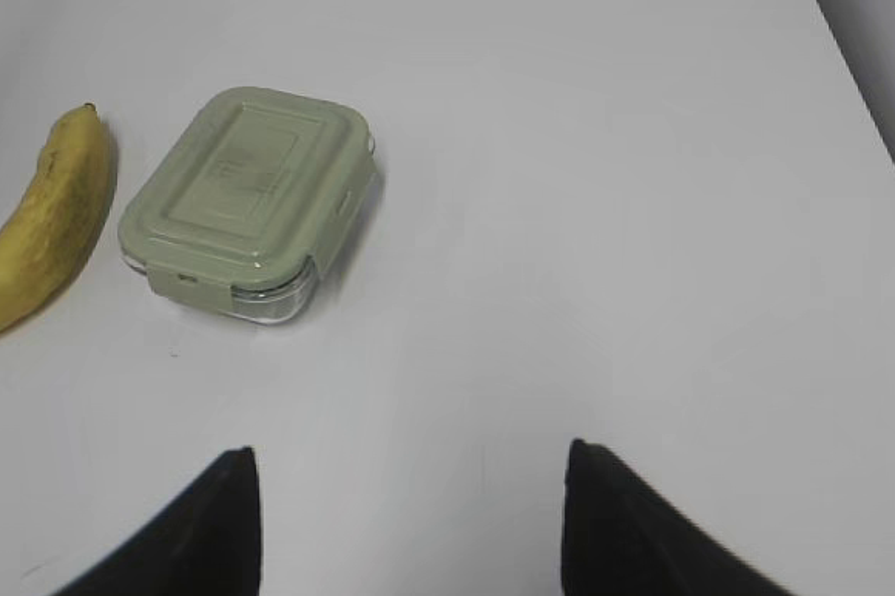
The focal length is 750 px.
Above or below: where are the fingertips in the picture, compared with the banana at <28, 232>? The fingertips appear below the banana at <28, 232> in the picture.
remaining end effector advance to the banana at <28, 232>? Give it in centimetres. Approx. 30.3 centimetres.
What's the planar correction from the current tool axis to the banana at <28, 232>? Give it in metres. Move 0.200 metres to the left and 0.043 metres down.
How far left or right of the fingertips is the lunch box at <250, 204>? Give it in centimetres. I'd say 7.8 centimetres to the left.
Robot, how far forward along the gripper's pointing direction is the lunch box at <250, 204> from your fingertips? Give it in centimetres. The lunch box at <250, 204>: 28.8 centimetres.
